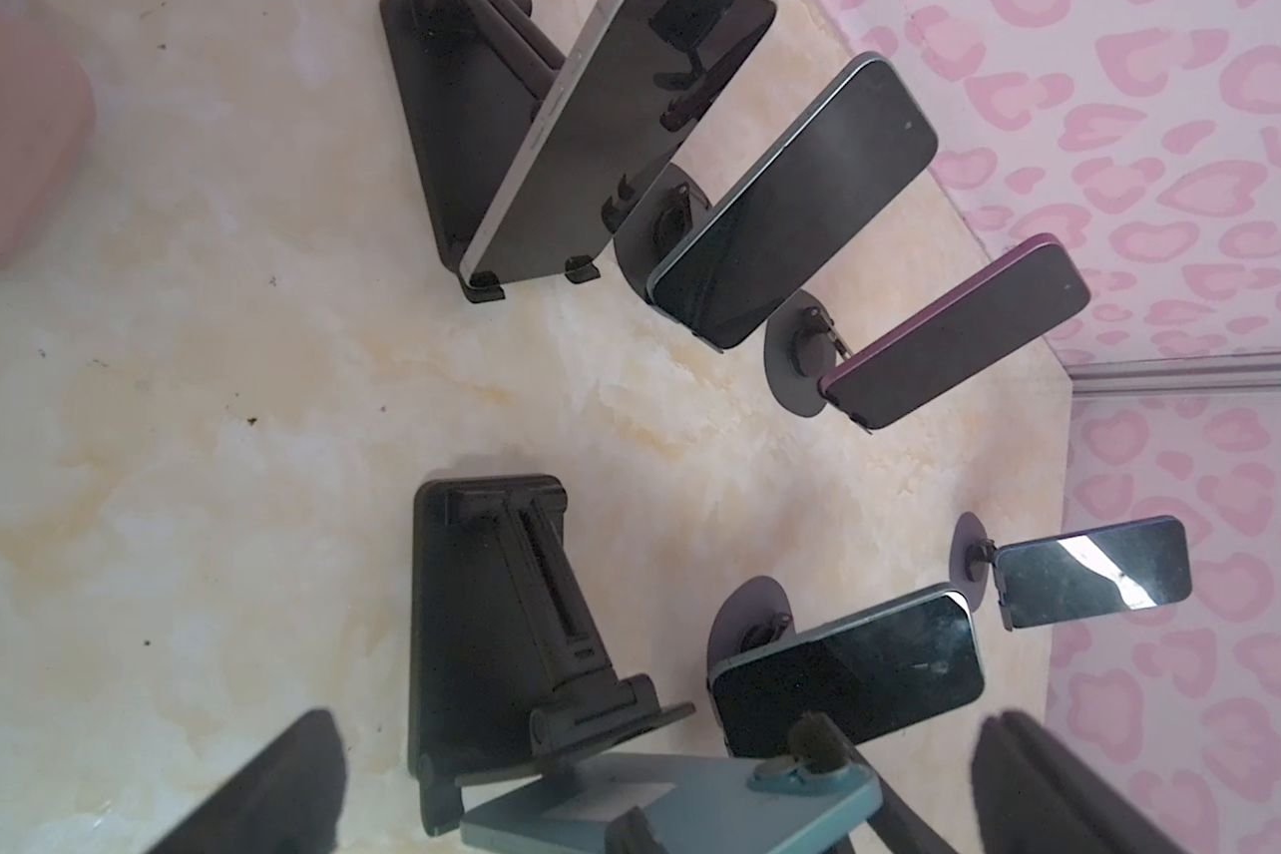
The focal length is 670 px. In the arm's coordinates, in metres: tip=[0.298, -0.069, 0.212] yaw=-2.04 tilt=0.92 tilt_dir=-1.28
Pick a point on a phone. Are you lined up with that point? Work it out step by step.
Phone: pixel (720, 813)
Spot straight below the gripper: (259, 570)
Offset right in the image: about 0.080 m
Offset up in the image: about -0.055 m
Image right, in the arm's axes = (cos(yaw), sin(yaw)) = (cos(-2.04), sin(-2.04)) = (-0.452, -0.892)
Image up, in the arm's axes = (-sin(yaw), cos(yaw)) = (0.892, -0.452)
Move = offset right * image right + offset up * image up = 0.080 * (-0.452, -0.892) + (-0.055) * (0.892, -0.452) = (-0.085, -0.047) m
New position = tip + move = (0.298, -0.069) + (-0.085, -0.047) = (0.213, -0.116) m
Length of the move = sqrt((-0.085)^2 + (-0.047)^2) = 0.097 m
Lined up (within 0.02 m)? 0.097 >= 0.02, so no
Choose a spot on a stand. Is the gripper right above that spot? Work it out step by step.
Stand: pixel (491, 619)
Spot straight below the gripper: (259, 570)
Offset right in the image: about 0.088 m
Offset up in the image: about -0.029 m
Image right, in the arm's axes = (cos(yaw), sin(yaw)) = (cos(-2.04), sin(-2.04)) = (-0.452, -0.892)
Image up, in the arm's axes = (-sin(yaw), cos(yaw)) = (0.892, -0.452)
Move = offset right * image right + offset up * image up = 0.088 * (-0.452, -0.892) + (-0.029) * (0.892, -0.452) = (-0.066, -0.065) m
New position = tip + move = (0.298, -0.069) + (-0.066, -0.065) = (0.232, -0.134) m
Length of the move = sqrt((-0.066)^2 + (-0.065)^2) = 0.093 m
Lined up (within 0.02 m)? 0.093 >= 0.02, so no
